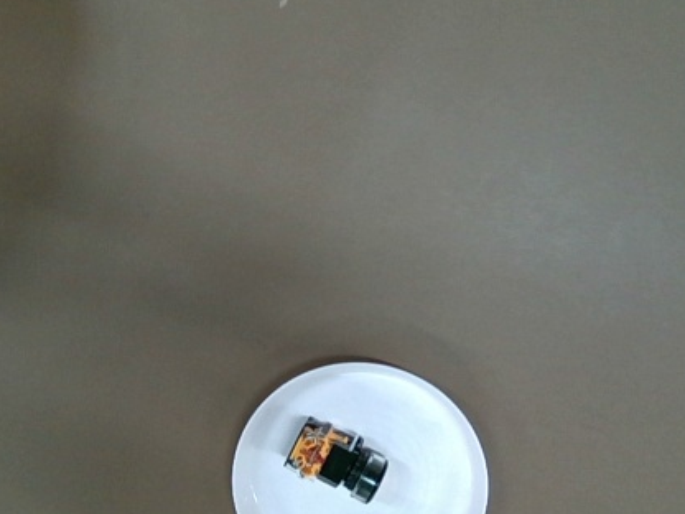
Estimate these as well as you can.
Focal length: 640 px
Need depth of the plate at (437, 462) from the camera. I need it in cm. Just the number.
44.9
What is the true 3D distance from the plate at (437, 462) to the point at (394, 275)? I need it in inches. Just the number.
5.4
